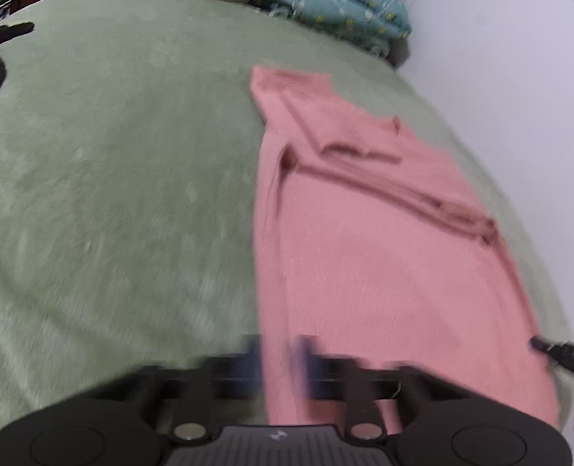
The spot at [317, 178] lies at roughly 0.266 m from the camera.
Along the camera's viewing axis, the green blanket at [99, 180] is 0.177 m out.
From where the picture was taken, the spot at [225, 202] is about 0.212 m away.
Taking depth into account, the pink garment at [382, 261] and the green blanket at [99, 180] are 0.222 m apart.
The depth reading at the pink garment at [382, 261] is 0.234 m.
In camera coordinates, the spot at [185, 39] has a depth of 0.415 m.
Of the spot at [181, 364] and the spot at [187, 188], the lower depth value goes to the spot at [181, 364].
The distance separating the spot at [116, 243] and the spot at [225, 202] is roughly 0.083 m.
